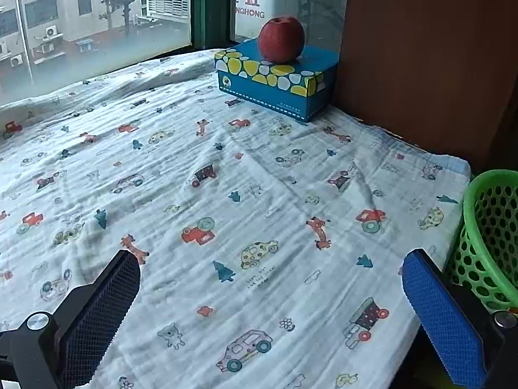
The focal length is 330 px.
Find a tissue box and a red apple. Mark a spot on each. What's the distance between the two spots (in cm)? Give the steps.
Tissue box: at (297, 88), depth ~ 53.7 cm
Red apple: at (282, 34), depth ~ 53.8 cm
Offset in the image plane ~ 10.2 cm
Depth offset = 53.8 - 53.7 = 0.1 cm
Straight-line distance = sqrt(offset in the image plane**2 + depth offset**2) = sqrt(10.2**2 + 0.1**2) = 10.2 cm
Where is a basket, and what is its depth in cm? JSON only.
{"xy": [517, 244], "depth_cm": 41.6}
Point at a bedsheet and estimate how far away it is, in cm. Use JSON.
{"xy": [253, 359], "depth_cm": 24.9}
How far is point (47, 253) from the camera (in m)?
0.32
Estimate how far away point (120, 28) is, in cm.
68.3
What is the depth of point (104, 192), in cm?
41.1
